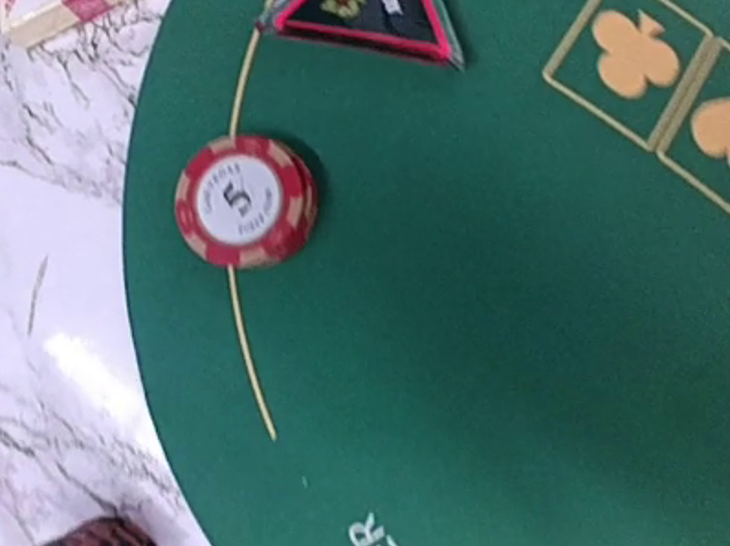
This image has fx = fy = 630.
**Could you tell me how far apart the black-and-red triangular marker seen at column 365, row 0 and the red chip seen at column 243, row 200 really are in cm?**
7.9 centimetres.

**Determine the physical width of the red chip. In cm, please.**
4.3 centimetres.

